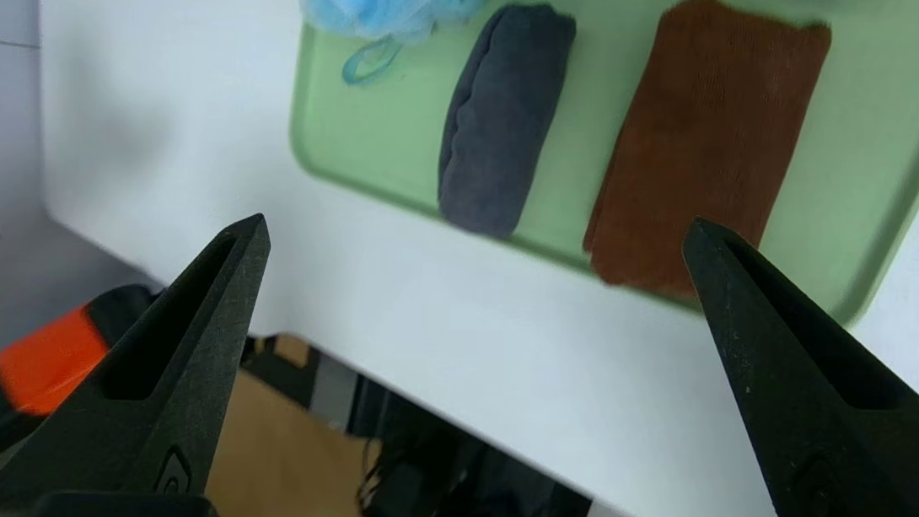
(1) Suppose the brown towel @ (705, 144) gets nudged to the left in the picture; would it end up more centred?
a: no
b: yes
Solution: b
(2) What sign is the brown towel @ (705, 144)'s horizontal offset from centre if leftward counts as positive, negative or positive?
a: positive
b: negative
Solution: b
